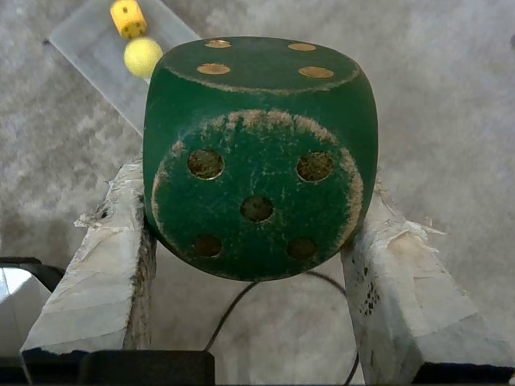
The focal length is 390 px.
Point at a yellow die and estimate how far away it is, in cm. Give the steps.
Position in the image: (129, 20)
Edges: (114, 24), (141, 12)
Apparent size = √((141 - 114)² + (24 - 12)²) = 30 px
True size ≈ 5.2 cm
Distance from the camera = focal length × true size / apparent size = 390 × 5.2 / 30 = 67.6 cm
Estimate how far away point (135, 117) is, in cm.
69.0
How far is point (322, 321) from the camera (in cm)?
62.2
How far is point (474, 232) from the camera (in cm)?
64.2
